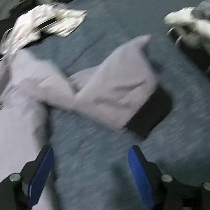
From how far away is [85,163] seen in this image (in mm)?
200

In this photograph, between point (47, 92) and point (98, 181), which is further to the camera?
point (47, 92)

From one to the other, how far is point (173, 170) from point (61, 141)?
0.173 m

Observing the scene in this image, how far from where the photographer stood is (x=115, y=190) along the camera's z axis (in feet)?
0.562

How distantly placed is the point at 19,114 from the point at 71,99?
12.3 centimetres

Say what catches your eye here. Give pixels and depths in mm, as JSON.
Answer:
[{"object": "cuffed sleeve", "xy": [116, 98], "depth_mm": 195}]

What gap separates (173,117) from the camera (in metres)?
0.207

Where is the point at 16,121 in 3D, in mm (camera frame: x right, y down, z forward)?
(-169, 32, 251)

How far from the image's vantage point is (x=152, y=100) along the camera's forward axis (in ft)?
0.722

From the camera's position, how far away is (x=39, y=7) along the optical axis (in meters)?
0.403

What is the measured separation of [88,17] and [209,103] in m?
0.456

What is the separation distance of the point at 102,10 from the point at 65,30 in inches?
6.83

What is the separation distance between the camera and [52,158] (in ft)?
0.355

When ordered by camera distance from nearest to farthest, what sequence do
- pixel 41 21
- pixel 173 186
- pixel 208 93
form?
pixel 173 186, pixel 208 93, pixel 41 21

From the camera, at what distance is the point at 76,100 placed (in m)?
0.214

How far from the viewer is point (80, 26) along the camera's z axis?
1.427 feet

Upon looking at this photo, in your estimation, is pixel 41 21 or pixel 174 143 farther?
pixel 41 21

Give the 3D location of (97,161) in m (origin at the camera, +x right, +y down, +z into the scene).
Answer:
(-0.009, 0.077, 0.199)
